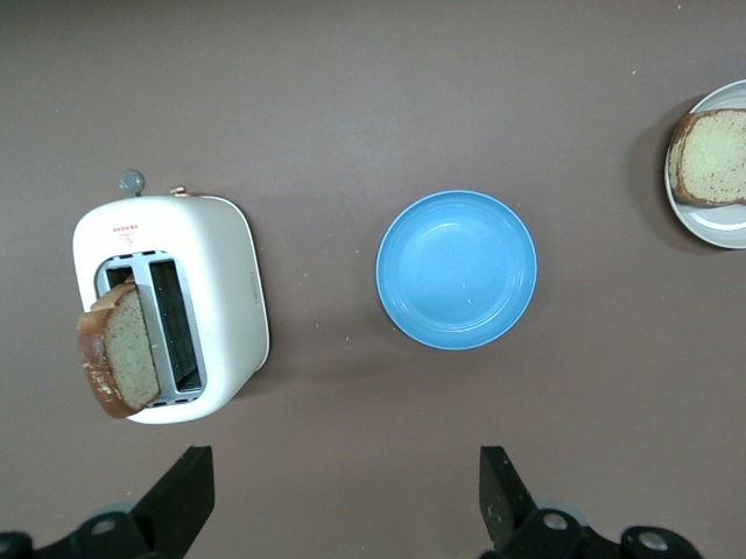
which closer to hand, the blue plate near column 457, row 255 or the toaster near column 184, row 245: The toaster.
fingertip plane to the tan bread slice near column 112, row 334: 20.9 cm.
sideways offset of the tan bread slice near column 112, row 334 from fingertips: Left: 21.0 cm.
